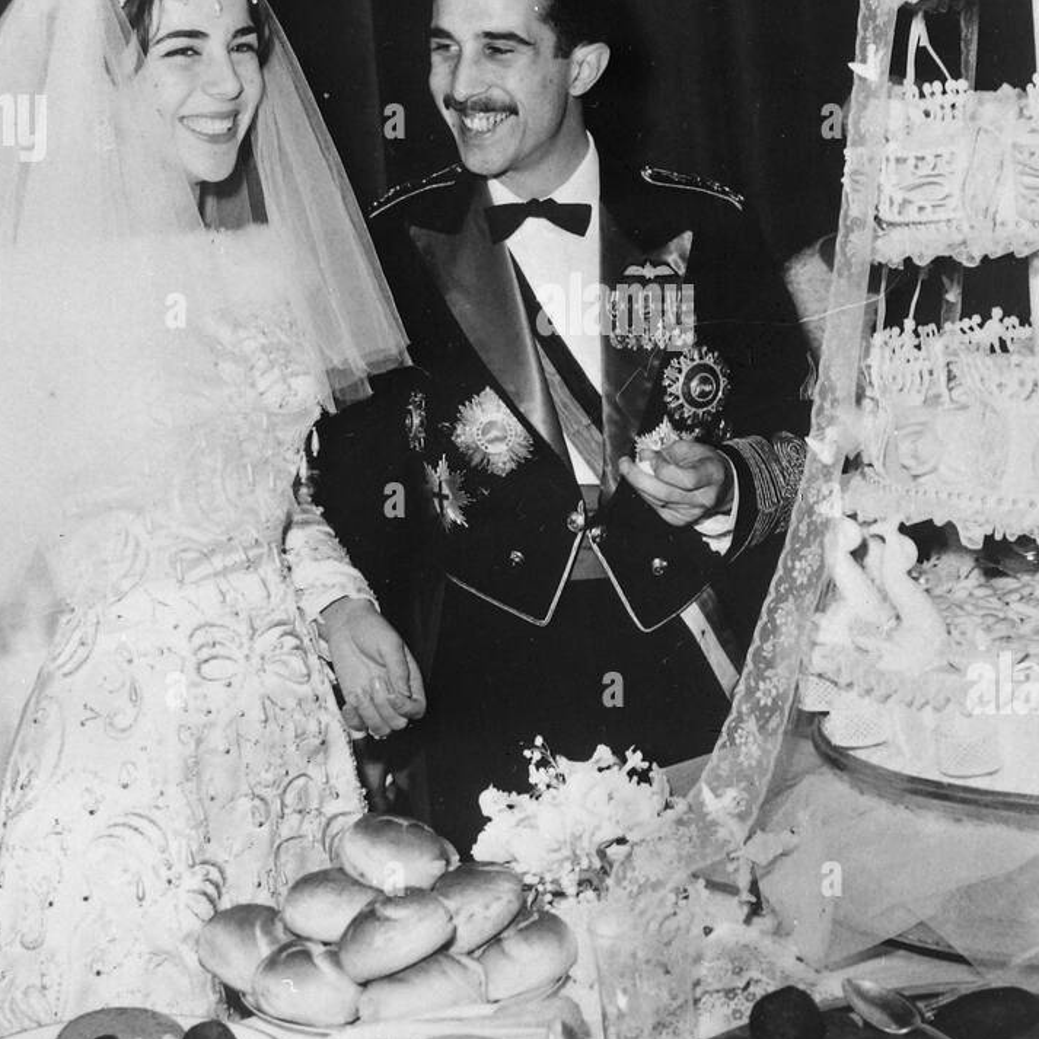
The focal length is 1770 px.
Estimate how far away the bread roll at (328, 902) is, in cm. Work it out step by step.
Edge pixels: (348, 874), (294, 936)
Real size ~ 10.8 cm
Apparent size = sqrt((348 - 294)**2 + (936 - 874)**2) = 82 px
Depth = focal length * real size / apparent size = 1770 * 10.8 / 82 = 233.1 cm
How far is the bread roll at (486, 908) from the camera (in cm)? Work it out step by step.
Edge pixels: (433, 890), (527, 890)
Real size ~ 12.2 cm
Apparent size = 527 - 433 = 94 px
Depth = focal length * real size / apparent size = 1770 * 12.2 / 94 = 229.7 cm
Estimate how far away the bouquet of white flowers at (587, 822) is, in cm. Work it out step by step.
Edge pixels: (479, 804), (678, 804)
Real size ~ 29.6 cm
Apparent size = 678 - 479 = 199 px
Depth = focal length * real size / apparent size = 1770 * 29.6 / 199 = 263.3 cm
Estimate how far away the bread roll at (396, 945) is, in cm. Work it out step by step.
Edge pixels: (339, 964), (446, 906)
Real size ~ 15.4 cm
Apparent size = sqrt((446 - 339)**2 + (964 - 906)**2) = 122 px
Depth = focal length * real size / apparent size = 1770 * 15.4 / 122 = 223.4 cm
